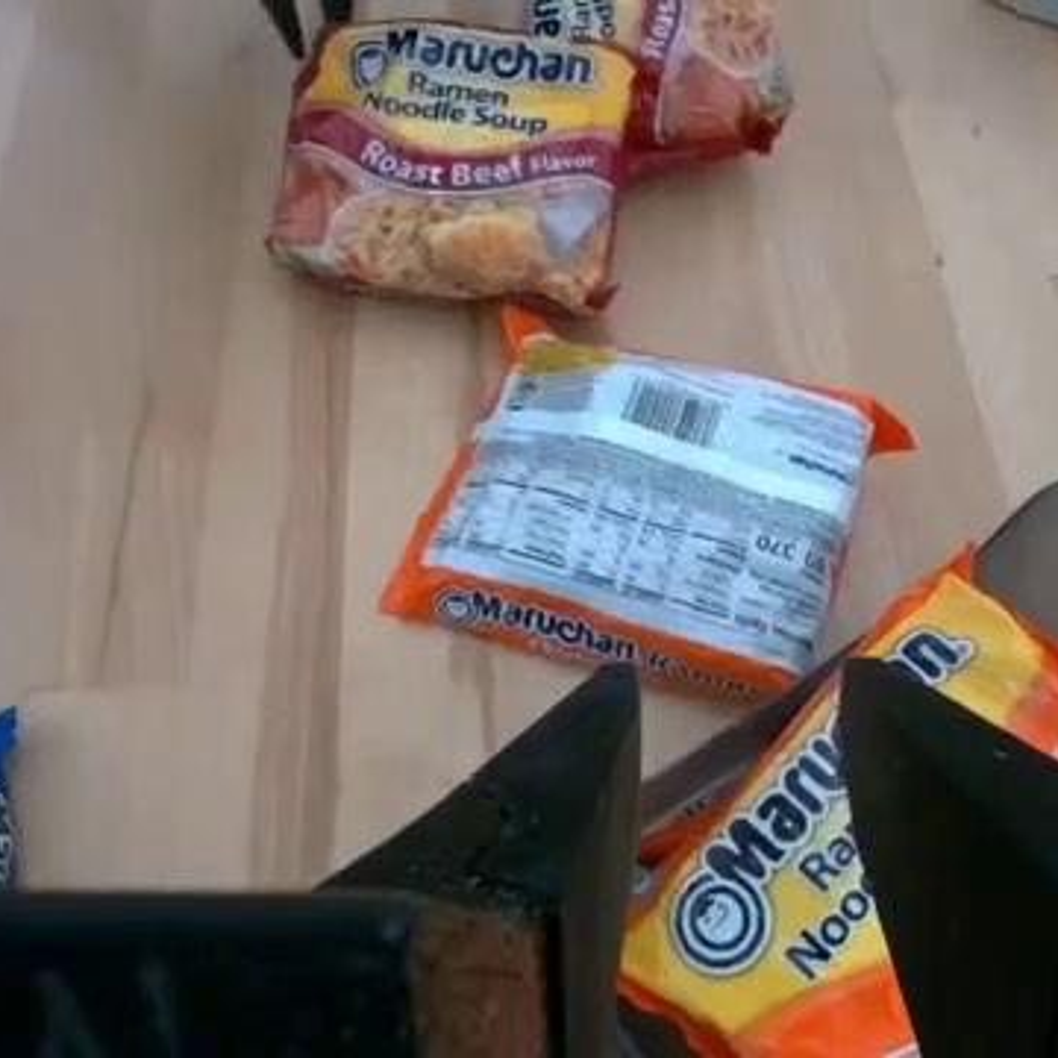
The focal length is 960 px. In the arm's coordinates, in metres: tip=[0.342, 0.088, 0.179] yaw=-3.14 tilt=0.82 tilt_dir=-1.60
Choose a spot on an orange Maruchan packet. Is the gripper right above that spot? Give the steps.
Orange Maruchan packet: pixel (774, 883)
Going straight down, the gripper lands at: (672, 862)
Error right in the image ≈ 0.023 m
Error up in the image ≈ -0.005 m
Image right, in the arm's axes = (cos(yaw), sin(yaw)) = (cos(-3.14), sin(-3.14)) = (-1.000, -0.002)
Image up, in the arm's axes = (-sin(yaw), cos(yaw)) = (0.002, -1.000)
Move = error right · image right + error up · image up = 0.023 · (-1.000, -0.002) + (-0.005) · (0.002, -1.000) = (-0.023, 0.005) m
Goal = tip + move = (0.342, 0.088) + (-0.023, 0.005) = (0.319, 0.093) m
Length of the move = √((-0.023)² + 0.005²) = 0.024 m
Lined up (within 0.02 m)? 0.024 ≥ 0.02, so no
